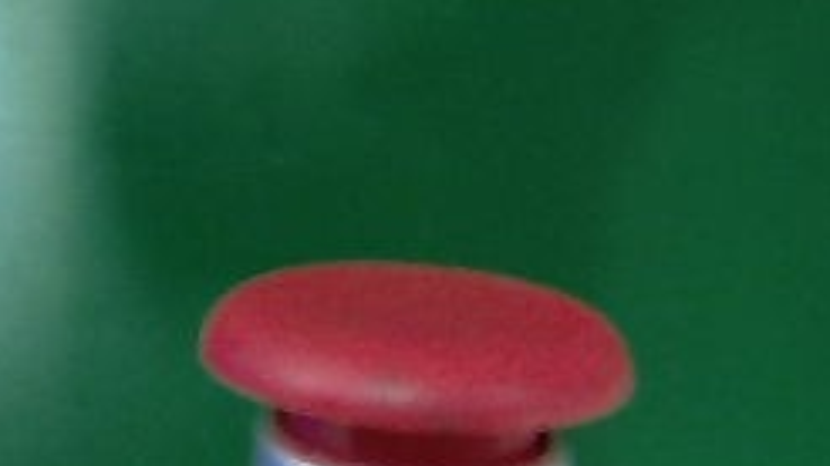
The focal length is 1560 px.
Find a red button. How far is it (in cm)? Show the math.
Position in the image: (396, 369)
Endpoints: (202, 349), (629, 392)
Size in the image = sqrt((629 - 202)^2 + (392 - 349)^2) = 429 px
True size ≈ 3.7 cm
Depth = focal length * true size / size in the image = 1560 * 3.7 / 429 = 13.5 cm
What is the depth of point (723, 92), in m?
0.22
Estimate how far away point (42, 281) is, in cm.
22.0
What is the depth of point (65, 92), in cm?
21.7
